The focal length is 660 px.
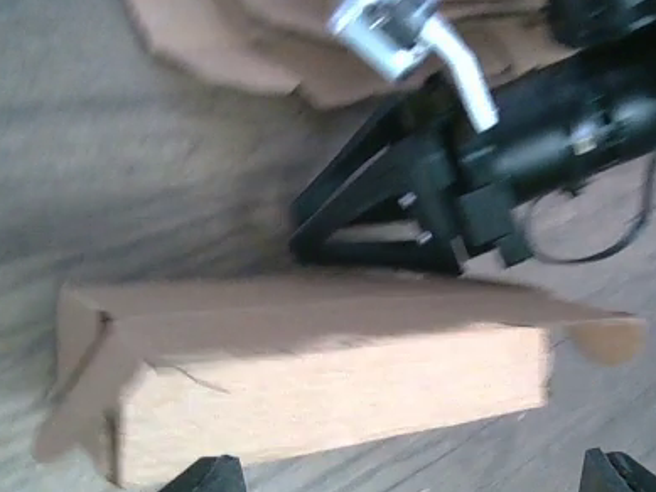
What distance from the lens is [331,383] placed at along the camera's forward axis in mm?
214

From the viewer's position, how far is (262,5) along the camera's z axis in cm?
36.2

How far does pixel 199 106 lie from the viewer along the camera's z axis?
0.346 metres

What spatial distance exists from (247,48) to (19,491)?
0.770 ft

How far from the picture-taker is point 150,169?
1.063 ft

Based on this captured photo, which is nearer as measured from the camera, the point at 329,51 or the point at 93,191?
the point at 93,191

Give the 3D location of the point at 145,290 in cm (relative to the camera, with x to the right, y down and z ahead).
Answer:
(-7.4, 1.8, 28.2)

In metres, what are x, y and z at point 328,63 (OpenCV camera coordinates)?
(0.001, -0.104, 0.378)

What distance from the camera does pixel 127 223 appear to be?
1.021 feet

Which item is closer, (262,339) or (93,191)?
(262,339)

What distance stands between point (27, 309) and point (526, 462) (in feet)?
0.896

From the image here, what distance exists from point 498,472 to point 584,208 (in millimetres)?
209

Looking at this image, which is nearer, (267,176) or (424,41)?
(424,41)

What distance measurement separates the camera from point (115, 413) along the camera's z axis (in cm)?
19.2

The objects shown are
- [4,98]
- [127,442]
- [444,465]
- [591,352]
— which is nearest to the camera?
[127,442]

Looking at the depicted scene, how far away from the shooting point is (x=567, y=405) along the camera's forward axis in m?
0.402

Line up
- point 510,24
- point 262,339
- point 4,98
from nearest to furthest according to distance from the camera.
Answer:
point 262,339, point 4,98, point 510,24

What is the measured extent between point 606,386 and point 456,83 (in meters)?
0.259

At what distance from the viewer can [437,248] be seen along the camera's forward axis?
296 mm

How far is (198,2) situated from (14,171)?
132 mm

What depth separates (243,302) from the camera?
255mm

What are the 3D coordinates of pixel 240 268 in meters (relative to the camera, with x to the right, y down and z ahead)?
(-0.042, 0.011, 0.330)

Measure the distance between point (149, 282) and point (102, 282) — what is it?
20 mm
